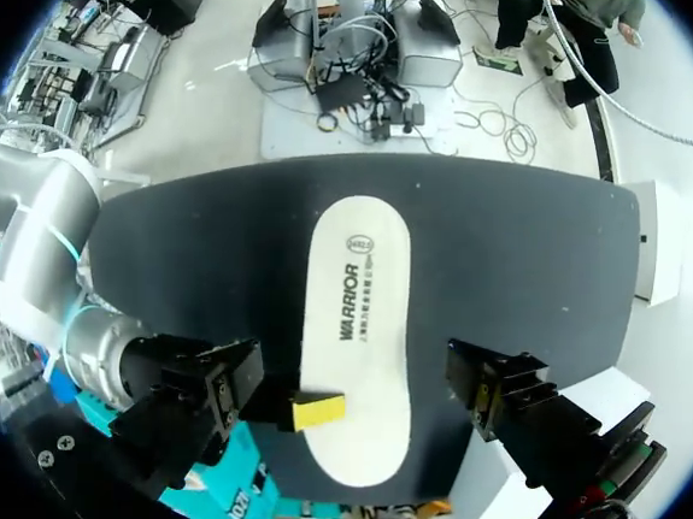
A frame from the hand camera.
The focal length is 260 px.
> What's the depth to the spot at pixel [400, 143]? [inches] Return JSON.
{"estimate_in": 35.5}
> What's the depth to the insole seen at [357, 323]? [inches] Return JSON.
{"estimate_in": 6.5}
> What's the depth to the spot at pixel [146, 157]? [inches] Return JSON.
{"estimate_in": 41.6}
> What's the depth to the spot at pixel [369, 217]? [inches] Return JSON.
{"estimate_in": 6.4}
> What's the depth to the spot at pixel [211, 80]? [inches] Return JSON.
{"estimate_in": 38.5}
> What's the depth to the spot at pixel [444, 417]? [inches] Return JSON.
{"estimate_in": 12.7}
